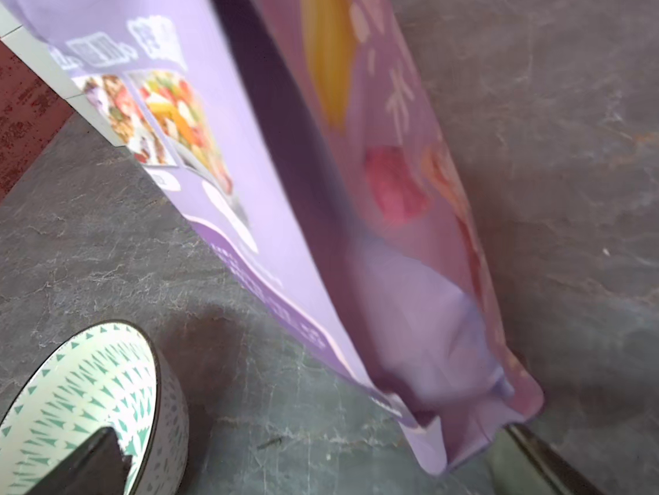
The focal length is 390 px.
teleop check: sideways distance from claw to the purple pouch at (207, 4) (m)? 0.016 m to the left
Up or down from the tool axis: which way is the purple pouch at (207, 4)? up
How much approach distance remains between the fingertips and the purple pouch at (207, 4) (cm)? 0.7 cm
